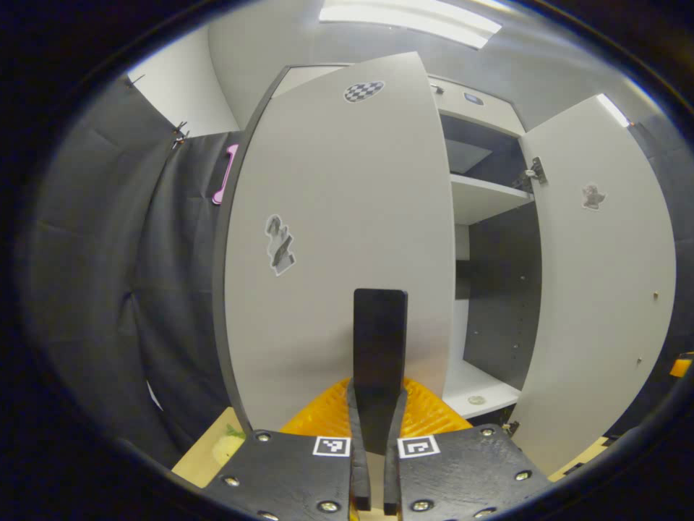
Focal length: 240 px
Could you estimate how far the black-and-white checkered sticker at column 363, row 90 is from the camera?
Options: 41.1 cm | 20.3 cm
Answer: 20.3 cm
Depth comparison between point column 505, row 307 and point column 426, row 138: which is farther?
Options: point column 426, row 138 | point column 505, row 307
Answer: point column 505, row 307
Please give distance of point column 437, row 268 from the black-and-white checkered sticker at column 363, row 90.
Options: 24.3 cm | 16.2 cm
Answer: 24.3 cm
